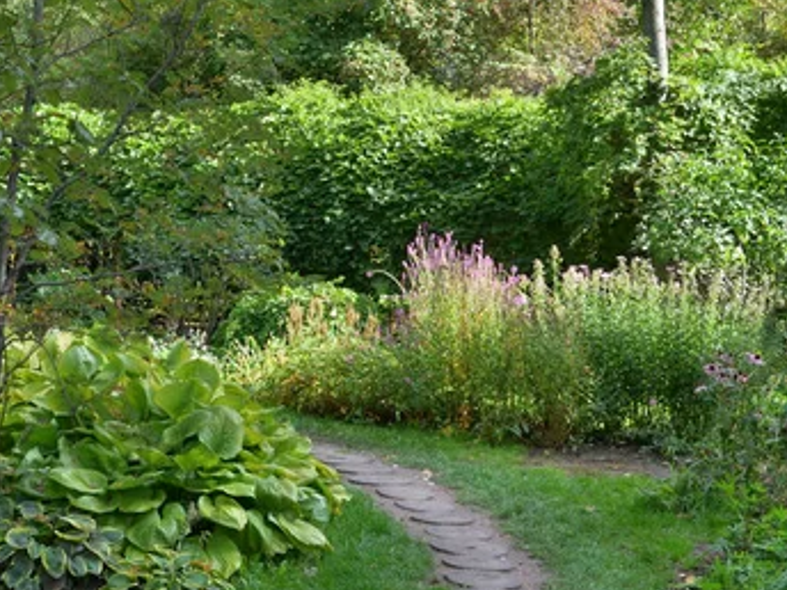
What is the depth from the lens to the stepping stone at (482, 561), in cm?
517.6
